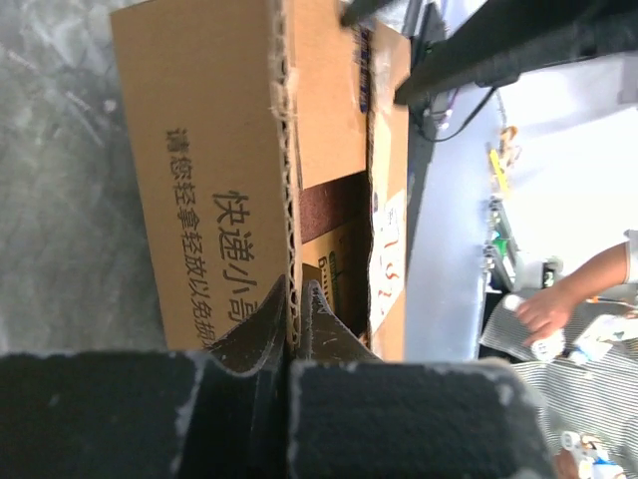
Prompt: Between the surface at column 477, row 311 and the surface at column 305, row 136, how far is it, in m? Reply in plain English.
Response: Looks like 0.811 meters.

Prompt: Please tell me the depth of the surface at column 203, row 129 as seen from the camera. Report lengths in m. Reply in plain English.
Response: I'd estimate 0.144 meters.

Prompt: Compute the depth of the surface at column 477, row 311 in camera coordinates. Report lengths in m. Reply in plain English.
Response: Its depth is about 0.849 meters.

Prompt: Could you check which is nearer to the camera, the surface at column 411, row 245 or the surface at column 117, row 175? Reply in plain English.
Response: I'd say the surface at column 117, row 175.

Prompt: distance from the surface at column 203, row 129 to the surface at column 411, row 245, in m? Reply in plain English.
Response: roughly 0.436 meters

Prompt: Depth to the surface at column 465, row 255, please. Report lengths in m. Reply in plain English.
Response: I'd estimate 0.764 meters.

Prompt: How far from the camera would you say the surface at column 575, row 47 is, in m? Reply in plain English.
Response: Depth: 0.159 meters.

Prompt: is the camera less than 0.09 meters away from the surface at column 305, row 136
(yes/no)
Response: no

